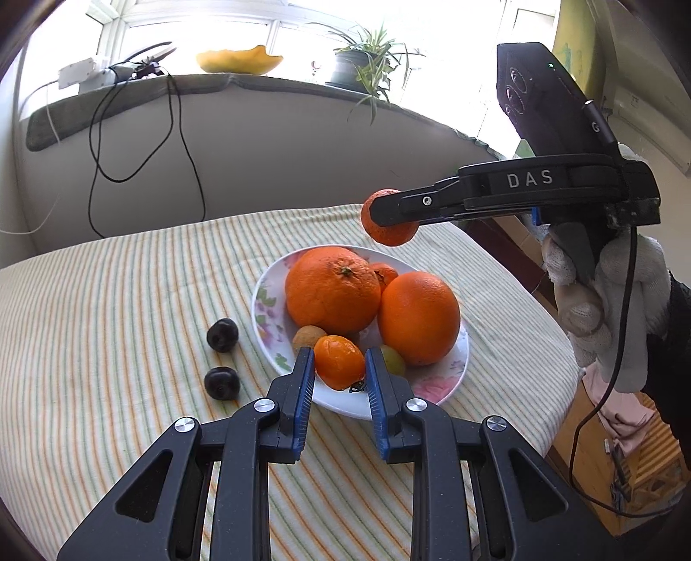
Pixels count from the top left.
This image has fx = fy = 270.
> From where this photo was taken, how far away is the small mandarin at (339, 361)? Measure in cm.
around 11.5cm
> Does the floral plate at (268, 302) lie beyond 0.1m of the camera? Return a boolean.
true
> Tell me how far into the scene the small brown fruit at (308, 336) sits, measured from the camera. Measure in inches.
around 6.3in
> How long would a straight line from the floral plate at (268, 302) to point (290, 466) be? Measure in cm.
around 11.7cm
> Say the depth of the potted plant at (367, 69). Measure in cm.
around 38.5cm
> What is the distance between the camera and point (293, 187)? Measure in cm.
around 56.0cm
